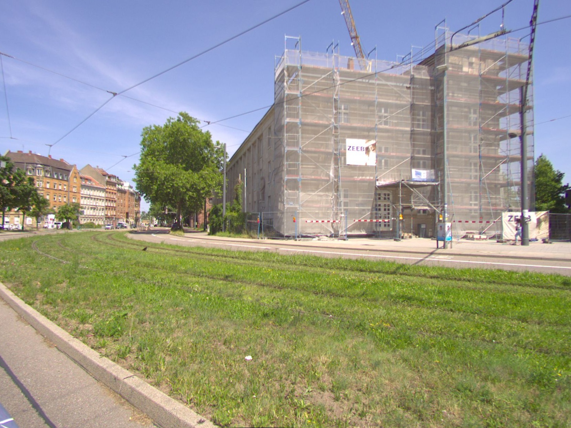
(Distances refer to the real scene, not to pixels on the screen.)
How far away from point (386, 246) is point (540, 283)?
39.3 feet

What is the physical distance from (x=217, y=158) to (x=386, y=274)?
46514 millimetres

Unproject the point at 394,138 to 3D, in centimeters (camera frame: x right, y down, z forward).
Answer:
(884, -599, 2988)

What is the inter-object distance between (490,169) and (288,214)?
1701 cm

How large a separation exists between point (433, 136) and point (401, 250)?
17012 mm

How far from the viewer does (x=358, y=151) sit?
27.2 meters

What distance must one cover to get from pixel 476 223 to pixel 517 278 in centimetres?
1704

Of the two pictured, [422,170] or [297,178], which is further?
[422,170]

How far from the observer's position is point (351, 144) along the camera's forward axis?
1064 inches

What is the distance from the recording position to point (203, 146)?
163ft

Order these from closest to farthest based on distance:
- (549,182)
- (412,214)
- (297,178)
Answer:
1. (297,178)
2. (412,214)
3. (549,182)

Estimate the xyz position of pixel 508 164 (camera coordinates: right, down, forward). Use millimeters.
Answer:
(17324, -3774, 29116)

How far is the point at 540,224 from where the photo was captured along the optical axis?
24518 millimetres

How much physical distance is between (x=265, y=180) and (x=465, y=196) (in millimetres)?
18618

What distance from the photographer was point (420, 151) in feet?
101

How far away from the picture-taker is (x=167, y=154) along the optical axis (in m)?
50.9

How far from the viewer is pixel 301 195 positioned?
25.8 m

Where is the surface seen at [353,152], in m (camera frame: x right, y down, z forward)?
(5.05, -4.49, 27.09)

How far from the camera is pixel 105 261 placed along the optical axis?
12.7m

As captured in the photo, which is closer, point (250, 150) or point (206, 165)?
point (250, 150)

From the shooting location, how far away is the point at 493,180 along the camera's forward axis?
30.8 m

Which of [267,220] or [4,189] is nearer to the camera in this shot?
[267,220]

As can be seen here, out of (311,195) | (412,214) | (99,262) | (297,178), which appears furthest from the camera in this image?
(412,214)
